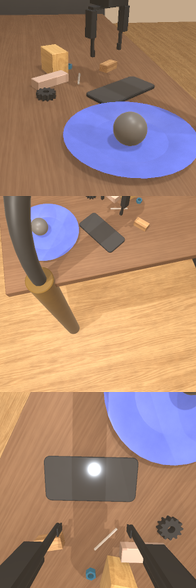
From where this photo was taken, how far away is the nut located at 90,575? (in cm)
25 centimeters
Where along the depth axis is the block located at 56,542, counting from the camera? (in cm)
22 centimeters
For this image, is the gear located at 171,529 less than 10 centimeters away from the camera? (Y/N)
N
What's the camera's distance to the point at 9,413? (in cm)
101 centimeters
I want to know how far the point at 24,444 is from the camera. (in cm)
20 centimeters
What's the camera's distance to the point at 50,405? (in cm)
19 centimeters
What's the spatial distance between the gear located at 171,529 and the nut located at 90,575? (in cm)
19 centimeters
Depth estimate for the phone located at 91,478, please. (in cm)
21 centimeters
